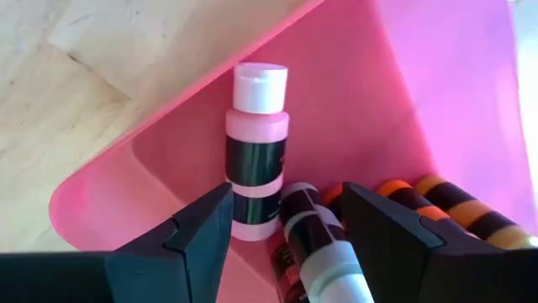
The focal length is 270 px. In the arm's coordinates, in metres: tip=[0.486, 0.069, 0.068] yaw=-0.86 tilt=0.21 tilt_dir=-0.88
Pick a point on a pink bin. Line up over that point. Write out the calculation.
Pink bin: at (471, 92)
Going straight down, the gripper lands at: (272, 160)
Gap right in the picture ≈ 0.157 m
Gap up in the picture ≈ 0.026 m
Picture right, in the arm's axes = (cos(yaw), sin(yaw)) = (cos(-0.86), sin(-0.86)) = (0.652, -0.758)
Picture up, in the arm's axes = (-sin(yaw), cos(yaw)) = (0.758, 0.652)
Move = gap right × picture right + gap up × picture up = 0.157 × (0.652, -0.758) + 0.026 × (0.758, 0.652) = (0.122, -0.102) m
Goal = tip + move = (0.486, 0.069) + (0.122, -0.102) = (0.608, -0.033) m
Length of the move = √(0.122² + (-0.102)²) = 0.159 m
Lined up before moving (within 0.02 m)? 0.159 ≥ 0.02, so no
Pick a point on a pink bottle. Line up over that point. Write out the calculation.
Pink bottle: at (255, 151)
Going straight down, the gripper lands at: (272, 160)
Gap right in the picture ≈ -0.008 m
Gap up in the picture ≈ 0.006 m
Picture right, in the arm's axes = (cos(yaw), sin(yaw)) = (cos(-0.86), sin(-0.86)) = (0.652, -0.758)
Picture up, in the arm's axes = (-sin(yaw), cos(yaw)) = (0.758, 0.652)
Move = gap right × picture right + gap up × picture up = -0.008 × (0.652, -0.758) + 0.006 × (0.758, 0.652) = (-0.001, 0.010) m
Goal = tip + move = (0.486, 0.069) + (-0.001, 0.010) = (0.485, 0.079) m
Length of the move = √((-0.001)² + 0.010²) = 0.010 m
Lined up before moving (within 0.02 m)? 0.010 < 0.02, so yes
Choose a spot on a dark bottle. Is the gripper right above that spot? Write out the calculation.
Dark bottle: at (315, 248)
Going straight down, the gripper lands at: (272, 160)
Gap right in the picture ≈ 0.018 m
Gap up in the picture ≈ -0.040 m
Picture right, in the arm's axes = (cos(yaw), sin(yaw)) = (cos(-0.86), sin(-0.86)) = (0.652, -0.758)
Picture up, in the arm's axes = (-sin(yaw), cos(yaw)) = (0.758, 0.652)
Move = gap right × picture right + gap up × picture up = 0.018 × (0.652, -0.758) + (-0.040) × (0.758, 0.652) = (-0.019, -0.040) m
Goal = tip + move = (0.486, 0.069) + (-0.019, -0.040) = (0.467, 0.029) m
Length of the move = √((-0.019)² + (-0.040)²) = 0.044 m
Lined up (within 0.02 m)? 0.044 ≥ 0.02, so no
